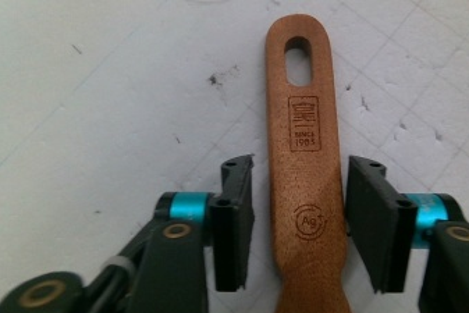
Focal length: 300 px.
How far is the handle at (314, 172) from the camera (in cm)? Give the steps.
Real span ≈ 2.4 cm
Edge pixels: (270, 174), (340, 172)
Span in pixels = √((340 - 270)² + (174 - 172)²) = 70 px
Depth = focal length × real span / span in pixels = 300 × 2.4 / 70 = 10.3 cm
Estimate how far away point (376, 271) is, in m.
0.074
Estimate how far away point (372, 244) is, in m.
0.076
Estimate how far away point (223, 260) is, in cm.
7.3
